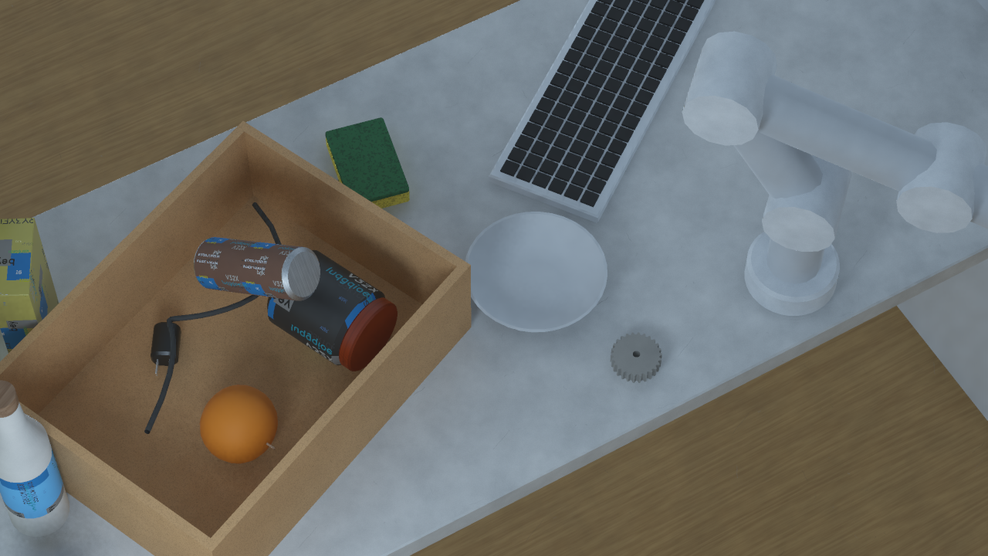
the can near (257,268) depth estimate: 2.26 m
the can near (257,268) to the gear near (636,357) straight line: 0.41 m
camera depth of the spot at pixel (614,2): 2.65 m
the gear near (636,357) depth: 2.39 m
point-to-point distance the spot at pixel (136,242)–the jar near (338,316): 0.22 m
